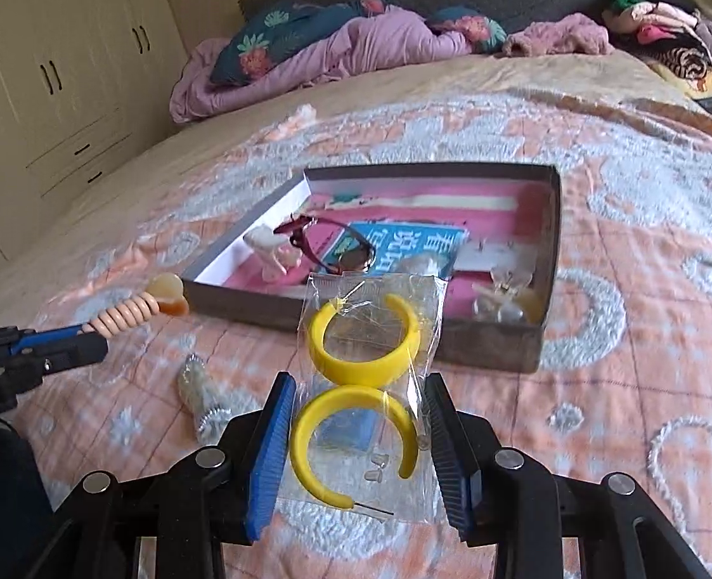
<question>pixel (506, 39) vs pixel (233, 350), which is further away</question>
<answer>Pixel (506, 39).</answer>
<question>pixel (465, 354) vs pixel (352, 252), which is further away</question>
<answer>Pixel (352, 252).</answer>
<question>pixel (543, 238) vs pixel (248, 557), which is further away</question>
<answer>Pixel (543, 238).</answer>
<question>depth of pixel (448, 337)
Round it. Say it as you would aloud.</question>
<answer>Twenty-two centimetres.</answer>
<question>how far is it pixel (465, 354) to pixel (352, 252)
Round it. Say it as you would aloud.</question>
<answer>Fifteen centimetres.</answer>
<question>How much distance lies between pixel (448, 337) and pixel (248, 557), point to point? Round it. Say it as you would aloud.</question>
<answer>Seventeen centimetres.</answer>
